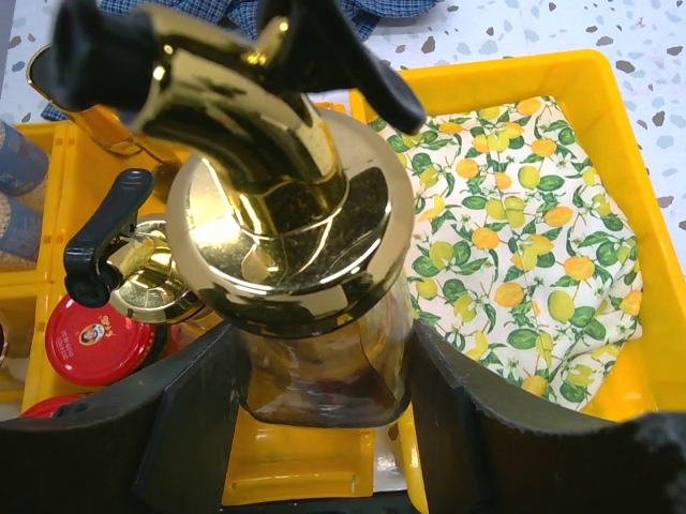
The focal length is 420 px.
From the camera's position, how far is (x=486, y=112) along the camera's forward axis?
43.2 cm

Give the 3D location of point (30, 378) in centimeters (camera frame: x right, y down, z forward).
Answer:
(-23.6, 8.8, 30.6)

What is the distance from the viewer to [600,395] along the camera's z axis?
14.38 inches

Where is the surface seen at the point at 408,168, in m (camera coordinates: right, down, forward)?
(0.058, -0.090, 0.409)

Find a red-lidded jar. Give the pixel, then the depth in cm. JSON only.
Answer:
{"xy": [98, 337], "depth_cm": 25.3}

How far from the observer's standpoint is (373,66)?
0.211 ft

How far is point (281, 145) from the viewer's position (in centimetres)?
6.8

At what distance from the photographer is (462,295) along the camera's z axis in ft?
1.198

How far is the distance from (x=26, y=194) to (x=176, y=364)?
39.3cm

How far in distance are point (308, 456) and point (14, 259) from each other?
293 mm

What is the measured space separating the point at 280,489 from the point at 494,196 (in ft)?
1.020

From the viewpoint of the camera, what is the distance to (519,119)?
421mm

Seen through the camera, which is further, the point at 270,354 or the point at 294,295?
the point at 270,354

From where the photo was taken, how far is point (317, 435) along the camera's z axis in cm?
35.9

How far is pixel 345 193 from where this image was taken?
0.286 feet

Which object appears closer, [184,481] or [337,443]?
[184,481]

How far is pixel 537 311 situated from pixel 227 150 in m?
0.330

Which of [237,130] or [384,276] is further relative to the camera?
[384,276]
